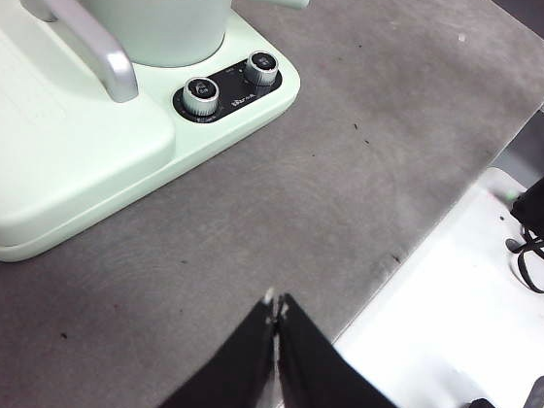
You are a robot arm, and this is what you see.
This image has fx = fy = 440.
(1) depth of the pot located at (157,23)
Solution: Depth: 39.7 cm.
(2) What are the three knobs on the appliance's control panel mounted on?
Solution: There are only two knobs, and they are mounted on a black panel.
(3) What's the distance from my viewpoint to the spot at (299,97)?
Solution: Roughly 55.9 cm from the viewpoint.
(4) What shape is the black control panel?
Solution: A long oval with rounded ends
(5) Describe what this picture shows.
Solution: A pale mint-green cooking appliance with two silver knobs sits on a brownish-grey surface, with a white surface and a black cable to the right and dark, blurry gripper tips at the bottom.
